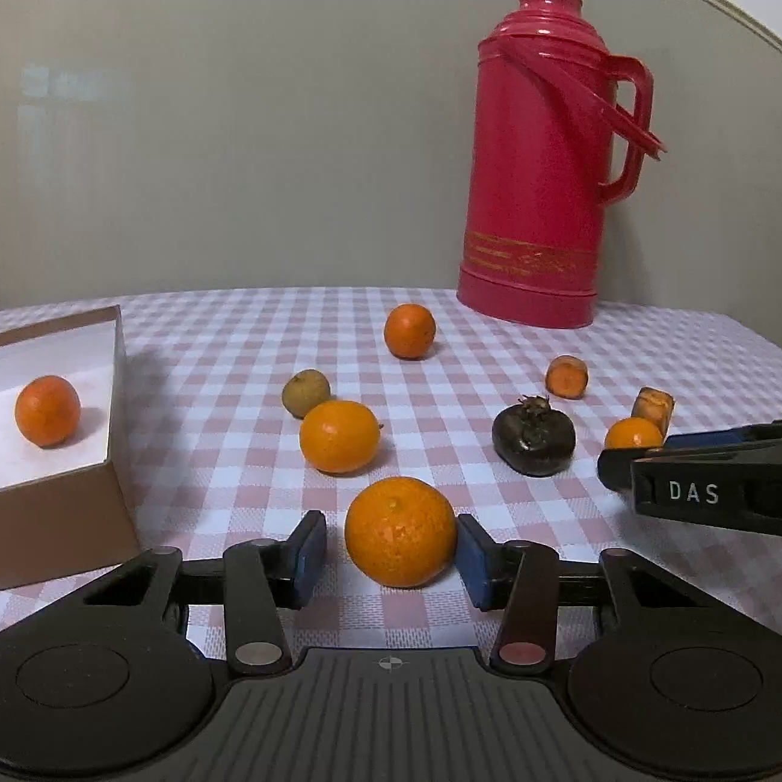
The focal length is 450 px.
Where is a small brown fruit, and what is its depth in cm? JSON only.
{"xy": [305, 391], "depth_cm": 23.4}
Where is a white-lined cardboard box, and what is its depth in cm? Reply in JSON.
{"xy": [115, 361], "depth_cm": 19.8}
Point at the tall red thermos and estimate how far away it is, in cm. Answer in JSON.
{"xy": [542, 169], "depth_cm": 34.0}
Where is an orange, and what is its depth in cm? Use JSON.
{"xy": [400, 530], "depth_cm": 13.7}
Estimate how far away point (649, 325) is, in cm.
45.1
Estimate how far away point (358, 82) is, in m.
0.40
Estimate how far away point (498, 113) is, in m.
0.34
